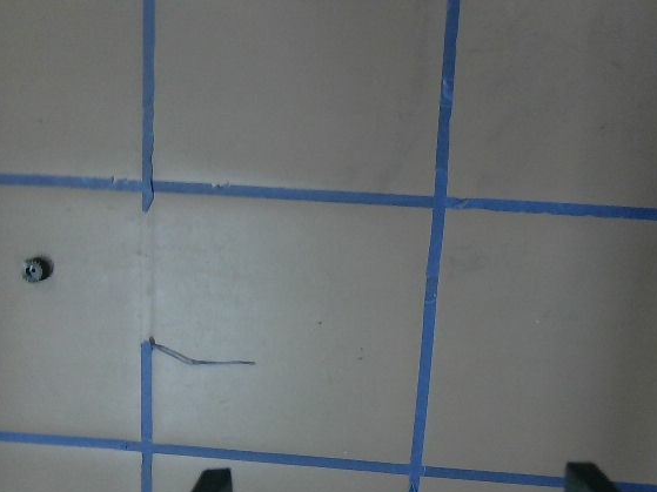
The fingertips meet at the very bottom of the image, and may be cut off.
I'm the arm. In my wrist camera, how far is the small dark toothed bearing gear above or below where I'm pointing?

Up 3.3cm

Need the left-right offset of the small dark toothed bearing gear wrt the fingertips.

Left 29.1cm

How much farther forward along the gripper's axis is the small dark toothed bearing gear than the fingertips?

32.4cm

